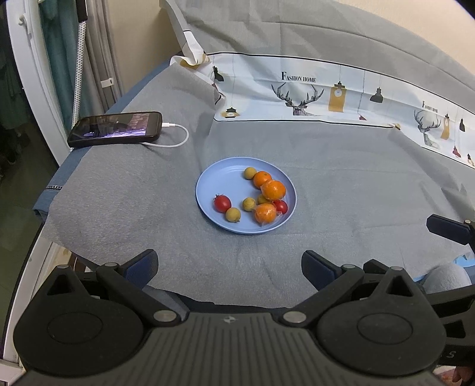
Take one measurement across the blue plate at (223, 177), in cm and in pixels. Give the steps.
True span ≈ 19.6 cm
Edge pixels: (196, 195), (296, 195)
Span in pixels = 296 − 196 = 100 px
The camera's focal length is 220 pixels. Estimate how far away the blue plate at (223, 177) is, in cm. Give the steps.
Depth = focal length × true span / span in pixels = 220 × 19.6 / 100 = 43.1 cm
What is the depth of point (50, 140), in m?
0.75
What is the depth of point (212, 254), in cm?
35.1
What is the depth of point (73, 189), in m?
0.23
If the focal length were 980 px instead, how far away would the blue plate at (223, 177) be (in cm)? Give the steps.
Depth = focal length × true span / span in pixels = 980 × 19.6 / 100 = 192.1 cm
